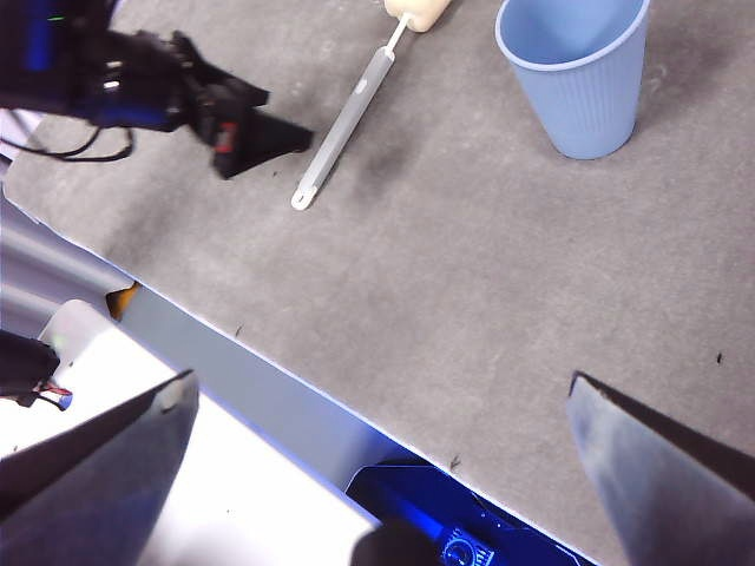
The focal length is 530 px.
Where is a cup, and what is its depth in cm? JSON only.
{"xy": [575, 70], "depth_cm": 28.4}
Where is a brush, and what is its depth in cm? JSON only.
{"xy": [348, 117], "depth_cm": 47.9}
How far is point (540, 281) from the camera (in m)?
0.354
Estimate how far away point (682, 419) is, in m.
0.290
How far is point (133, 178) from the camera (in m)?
0.609
